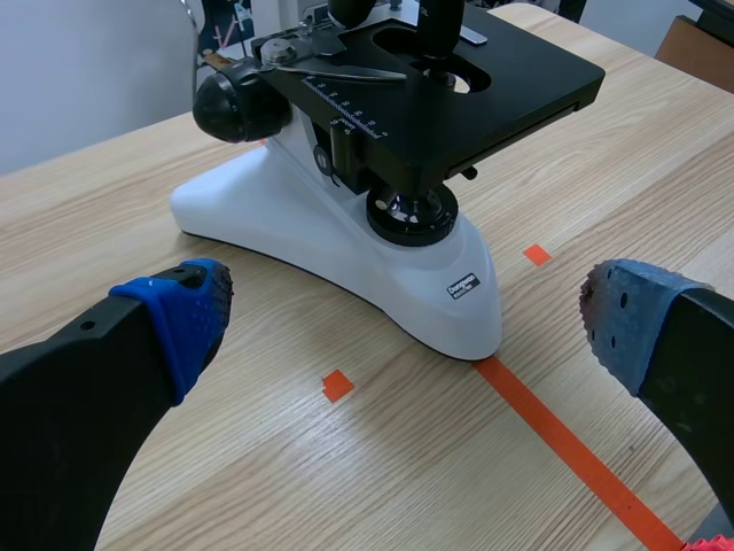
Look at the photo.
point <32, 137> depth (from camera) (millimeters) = 1141
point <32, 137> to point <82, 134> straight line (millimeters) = 130
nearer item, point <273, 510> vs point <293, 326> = point <273, 510>
